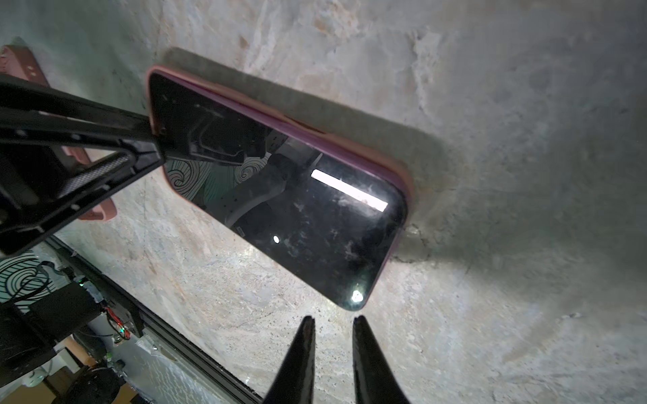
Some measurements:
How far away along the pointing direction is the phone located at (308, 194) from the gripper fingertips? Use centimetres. 3.2 centimetres.
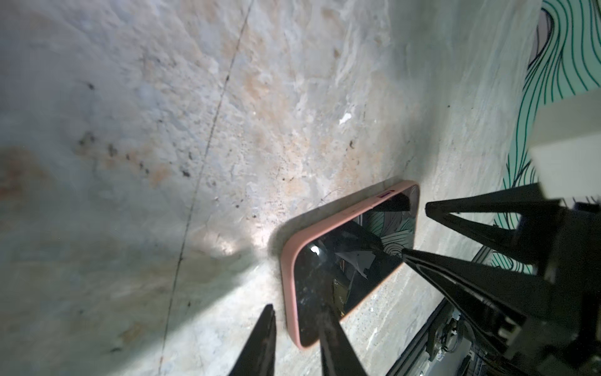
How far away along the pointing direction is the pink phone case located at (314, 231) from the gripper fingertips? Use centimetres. 3.5 centimetres.
